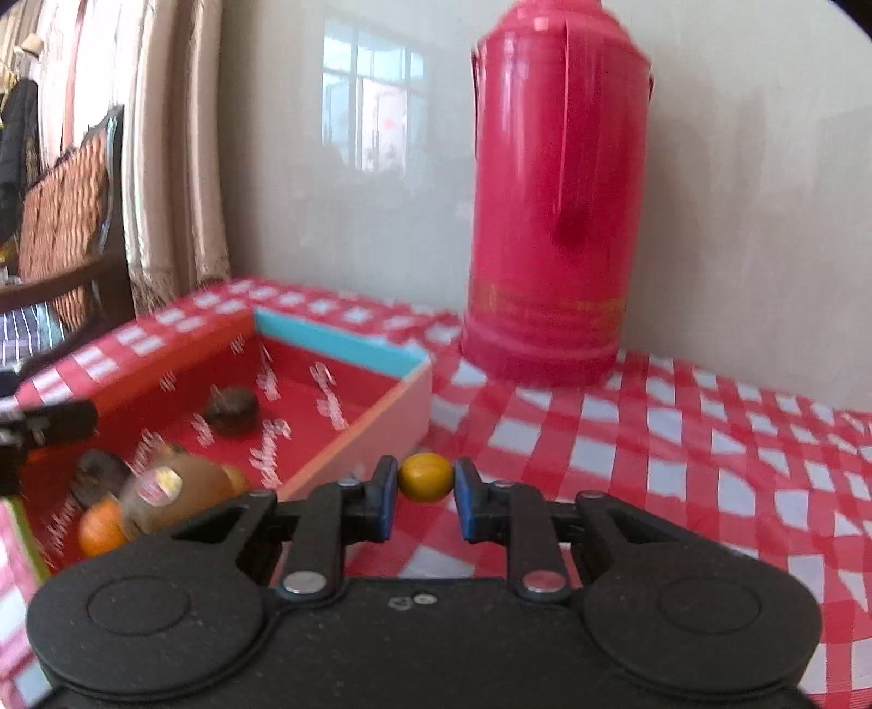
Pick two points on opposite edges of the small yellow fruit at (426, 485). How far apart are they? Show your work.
Actual size ≈ 1.7 cm
Edges: (426, 452), (426, 503)
Size in the image = 503 − 452 = 51 px
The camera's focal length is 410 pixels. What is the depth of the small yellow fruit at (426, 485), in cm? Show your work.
Depth = focal length × actual size ÷ size in the image = 410 × 1.7 ÷ 51 = 13.7 cm
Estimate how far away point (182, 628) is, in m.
0.04
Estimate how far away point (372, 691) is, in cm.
3.6
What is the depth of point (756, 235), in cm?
30.4
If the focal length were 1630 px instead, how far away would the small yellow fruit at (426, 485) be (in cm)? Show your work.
Depth = focal length × actual size ÷ size in the image = 1630 × 1.7 ÷ 51 = 54.3 cm
